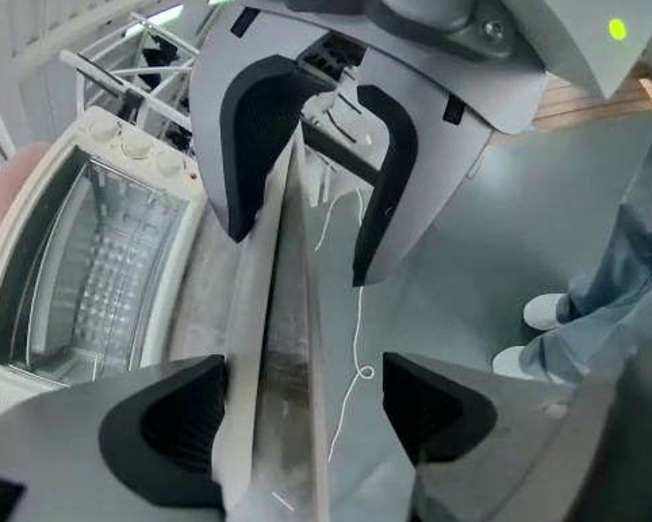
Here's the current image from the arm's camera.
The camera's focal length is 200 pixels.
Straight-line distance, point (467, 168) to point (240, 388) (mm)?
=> 134 millimeters
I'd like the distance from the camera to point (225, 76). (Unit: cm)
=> 7.2 centimeters
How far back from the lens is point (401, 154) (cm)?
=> 9.4 centimeters
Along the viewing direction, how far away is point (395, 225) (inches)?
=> 4.3 inches
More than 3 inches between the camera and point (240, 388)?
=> no
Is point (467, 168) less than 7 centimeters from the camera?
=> no
